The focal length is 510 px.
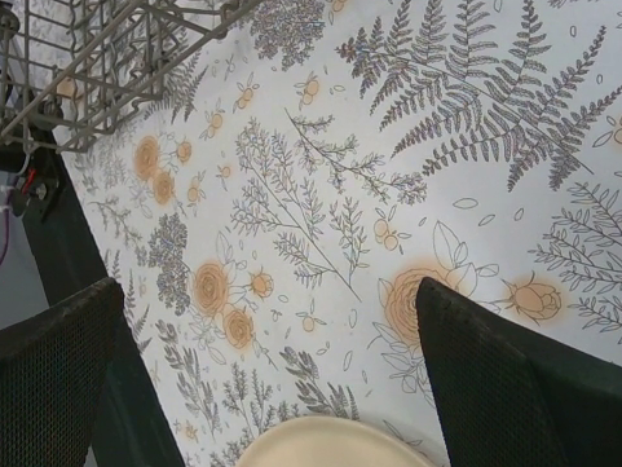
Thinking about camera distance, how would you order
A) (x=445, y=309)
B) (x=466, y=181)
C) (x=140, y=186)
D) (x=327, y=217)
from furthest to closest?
(x=140, y=186) > (x=327, y=217) > (x=466, y=181) > (x=445, y=309)

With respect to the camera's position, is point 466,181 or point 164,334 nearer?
point 466,181

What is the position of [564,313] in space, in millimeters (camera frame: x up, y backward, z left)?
(-34, -227, -109)

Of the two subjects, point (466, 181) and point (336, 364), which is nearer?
point (466, 181)

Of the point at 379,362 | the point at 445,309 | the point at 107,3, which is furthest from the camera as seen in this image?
the point at 107,3

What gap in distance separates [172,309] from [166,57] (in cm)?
21.4

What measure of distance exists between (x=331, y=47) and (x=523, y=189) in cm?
15.0

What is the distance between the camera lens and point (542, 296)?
0.764 ft

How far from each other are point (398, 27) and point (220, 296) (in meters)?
0.216

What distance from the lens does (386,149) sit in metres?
0.288

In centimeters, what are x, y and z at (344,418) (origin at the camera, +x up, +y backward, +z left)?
(-10.2, -28.5, -1.8)

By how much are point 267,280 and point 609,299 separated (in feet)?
0.644

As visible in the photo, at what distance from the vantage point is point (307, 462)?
30.0cm

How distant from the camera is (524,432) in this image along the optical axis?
0.087 meters

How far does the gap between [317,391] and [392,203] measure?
0.398 feet

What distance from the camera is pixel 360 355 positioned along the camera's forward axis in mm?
292

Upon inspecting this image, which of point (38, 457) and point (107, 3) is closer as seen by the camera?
point (38, 457)

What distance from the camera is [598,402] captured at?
68mm

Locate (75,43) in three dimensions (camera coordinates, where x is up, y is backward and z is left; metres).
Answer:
(0.212, -0.540, 0.261)

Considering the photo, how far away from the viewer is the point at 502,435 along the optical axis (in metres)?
0.096

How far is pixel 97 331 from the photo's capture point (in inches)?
4.87

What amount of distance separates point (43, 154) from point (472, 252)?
0.526m

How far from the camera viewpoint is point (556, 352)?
94 millimetres
